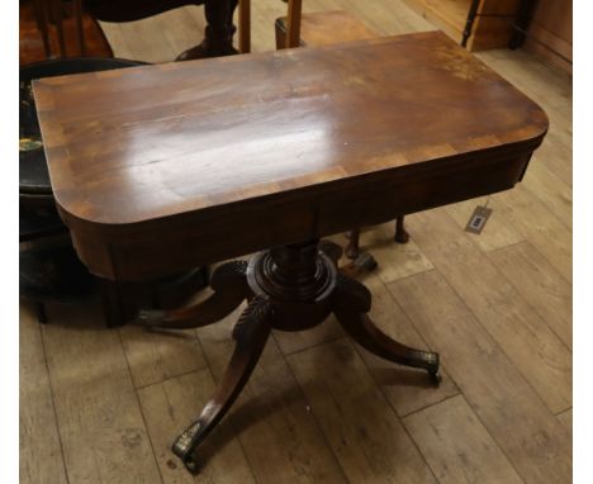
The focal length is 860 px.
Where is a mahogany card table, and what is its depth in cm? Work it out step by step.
Location: (274, 176)
Endpoints: (61, 214), (544, 123)
Size in the image = sqrt((544 - 61)^2 + (214 - 123)^2) = 491 px
Actual size: about 87.0 cm
Distance from the camera = focal length * actual size / size in the image = 860 * 87.0 / 491 = 152.4 cm
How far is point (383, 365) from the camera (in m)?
2.017
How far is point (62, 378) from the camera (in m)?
1.937
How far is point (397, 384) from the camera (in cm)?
198.2
